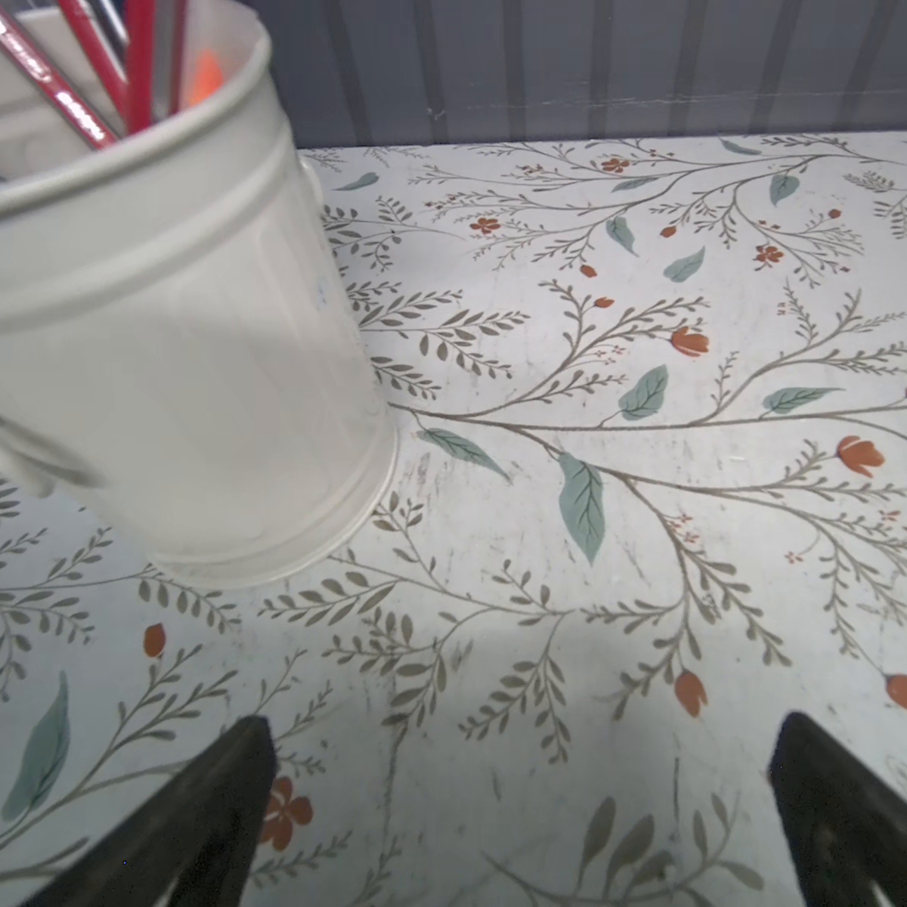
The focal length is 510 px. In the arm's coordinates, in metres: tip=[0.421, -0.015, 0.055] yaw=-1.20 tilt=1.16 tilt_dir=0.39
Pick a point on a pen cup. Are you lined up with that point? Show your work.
Pen cup: pixel (100, 316)
Where the gripper would land if lowered vertically: (530, 781)
Gap right in the image ~ -0.071 m
Gap up in the image ~ 0.052 m
Image right, in the arm's axes = (cos(yaw), sin(yaw)) = (cos(-1.20), sin(-1.20)) = (0.362, -0.932)
Image up, in the arm's axes = (-sin(yaw), cos(yaw)) = (0.932, 0.362)
Move = gap right * image right + gap up * image up = -0.071 * (0.362, -0.932) + 0.052 * (0.932, 0.362) = (0.023, 0.085) m
New position = tip + move = (0.421, -0.015) + (0.023, 0.085) = (0.444, 0.070) m
Distance to move = sqrt(0.023**2 + 0.085**2) = 0.088 m
Lined up (within 0.02 m)? 0.088 >= 0.02, so no
